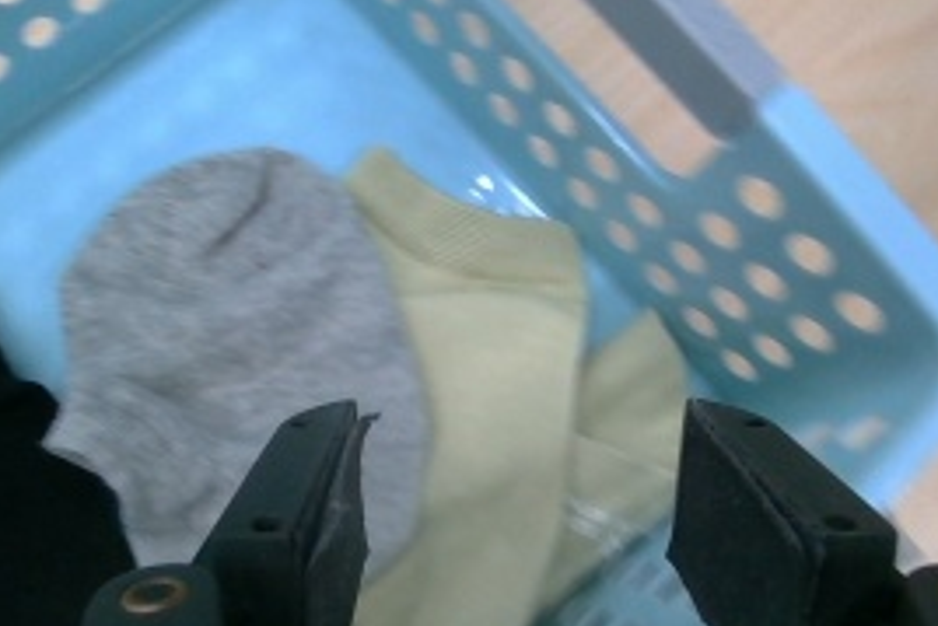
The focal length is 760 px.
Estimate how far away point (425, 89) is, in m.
0.215
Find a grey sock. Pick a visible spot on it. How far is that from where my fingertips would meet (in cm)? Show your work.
Where the fingertips would meet: pixel (517, 456), depth ≈ 11.2 cm
Grey sock: pixel (229, 302), depth ≈ 18.3 cm
Forward = object depth − fingertip depth = 18.3 − 11.2 = 7.1 cm
Right of the fingertips ≈ -6.3 cm
Down from the fingertips ≈ -3.3 cm
Straight-line distance = √(forward² + right² + down²) = √(7.1² + (-6.3)² + (-3.3)²) = 10.0 cm
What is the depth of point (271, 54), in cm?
21.2
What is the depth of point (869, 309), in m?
0.148
